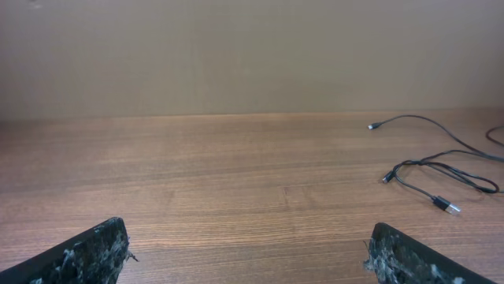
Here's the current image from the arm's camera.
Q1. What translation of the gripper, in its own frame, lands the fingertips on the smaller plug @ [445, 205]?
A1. right: 25.9 cm, down: 15.3 cm and forward: 19.8 cm

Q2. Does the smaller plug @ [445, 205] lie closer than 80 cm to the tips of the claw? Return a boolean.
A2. true

